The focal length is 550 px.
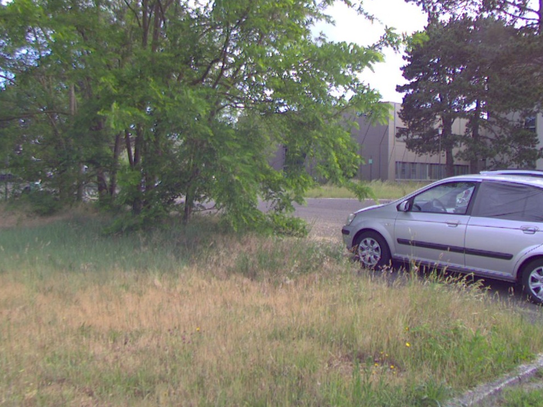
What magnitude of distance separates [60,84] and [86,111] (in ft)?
12.8

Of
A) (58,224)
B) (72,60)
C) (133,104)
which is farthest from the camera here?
(58,224)

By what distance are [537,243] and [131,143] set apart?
8.39 metres

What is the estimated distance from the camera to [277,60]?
7.81m

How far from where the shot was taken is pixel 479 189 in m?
7.28

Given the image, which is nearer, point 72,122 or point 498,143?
point 72,122

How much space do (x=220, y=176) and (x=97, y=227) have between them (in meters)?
2.94

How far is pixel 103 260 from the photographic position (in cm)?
746

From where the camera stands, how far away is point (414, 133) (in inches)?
2236

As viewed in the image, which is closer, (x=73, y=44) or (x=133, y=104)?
(x=73, y=44)

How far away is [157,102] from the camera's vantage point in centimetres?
758

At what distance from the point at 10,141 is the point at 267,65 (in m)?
7.88

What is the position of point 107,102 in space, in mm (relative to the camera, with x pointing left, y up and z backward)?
(2529, 1502, -8384)

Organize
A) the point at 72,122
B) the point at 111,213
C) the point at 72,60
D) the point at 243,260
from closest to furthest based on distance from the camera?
the point at 243,260 < the point at 72,60 < the point at 72,122 < the point at 111,213

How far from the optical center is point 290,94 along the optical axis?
9.07 metres

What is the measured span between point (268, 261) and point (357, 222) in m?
1.58

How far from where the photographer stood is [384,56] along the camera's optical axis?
23.5 ft

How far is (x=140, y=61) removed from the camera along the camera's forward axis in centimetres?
790

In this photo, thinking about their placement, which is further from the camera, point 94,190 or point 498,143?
point 498,143

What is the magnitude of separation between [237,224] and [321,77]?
2.70 meters

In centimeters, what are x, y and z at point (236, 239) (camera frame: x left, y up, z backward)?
(55, -55, -880)

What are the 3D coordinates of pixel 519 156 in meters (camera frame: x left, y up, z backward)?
(-21.79, 3.98, -49.45)

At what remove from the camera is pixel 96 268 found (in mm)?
7210
